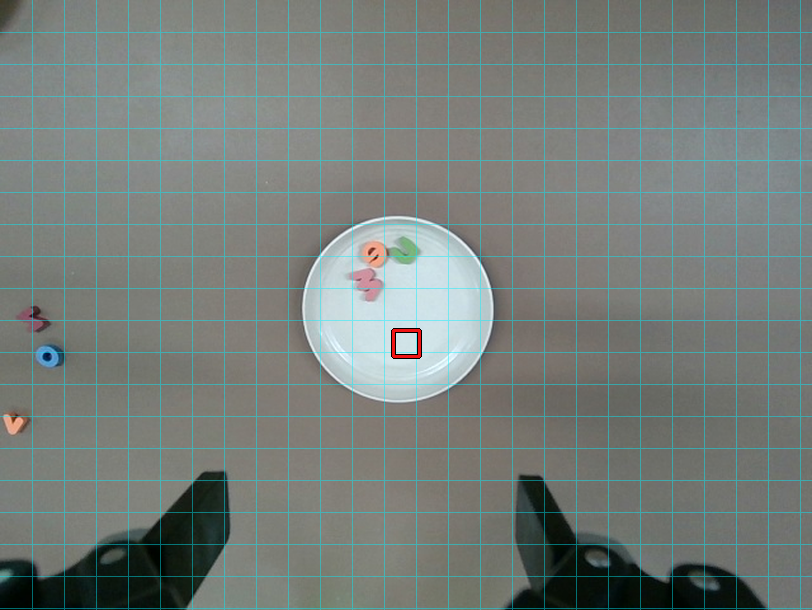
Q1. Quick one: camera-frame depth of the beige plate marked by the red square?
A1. 54 centimetres

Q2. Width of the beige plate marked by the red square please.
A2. 20 centimetres

